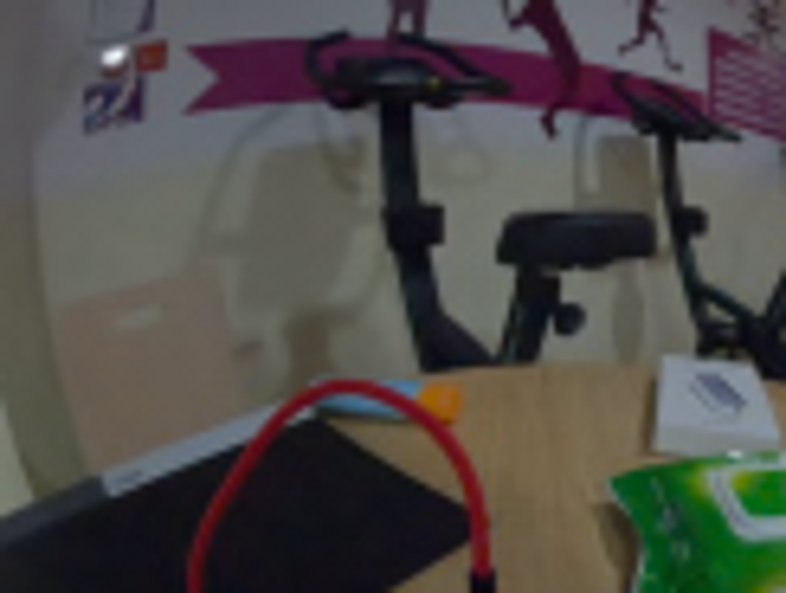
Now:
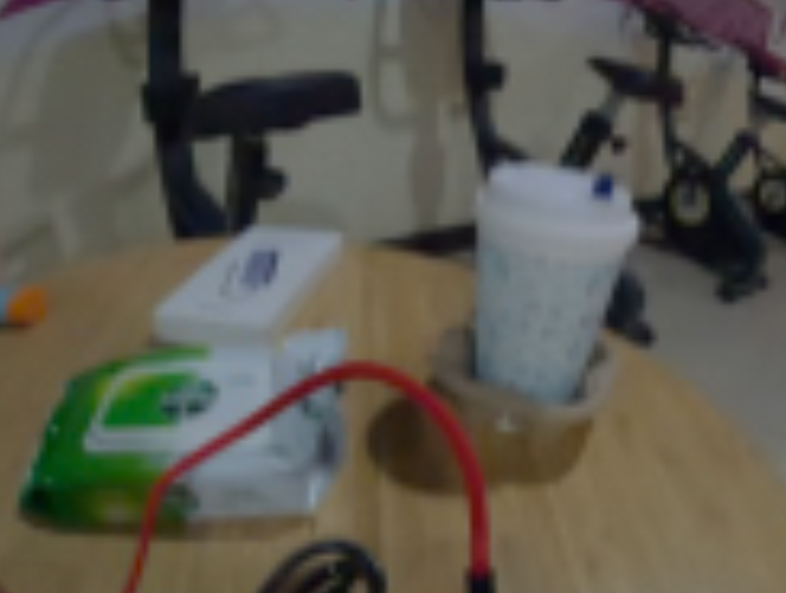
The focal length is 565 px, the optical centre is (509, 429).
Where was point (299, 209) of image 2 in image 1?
hidden
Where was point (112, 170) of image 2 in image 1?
[329, 297]
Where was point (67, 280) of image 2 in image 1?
[453, 383]
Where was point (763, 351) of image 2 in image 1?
out of view
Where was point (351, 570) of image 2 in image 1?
out of view
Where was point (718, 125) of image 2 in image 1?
out of view
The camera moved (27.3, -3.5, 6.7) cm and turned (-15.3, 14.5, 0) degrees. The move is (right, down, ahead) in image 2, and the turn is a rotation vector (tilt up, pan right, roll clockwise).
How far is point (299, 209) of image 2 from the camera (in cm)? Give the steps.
Same point in image 1: hidden, so can't triangulate
Depth ≈ 189.6 cm
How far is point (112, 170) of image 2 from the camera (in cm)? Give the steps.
Same point in image 1: (329, 297)
Lens distortion: too large to triangulate
Depth ≈ 127.6 cm
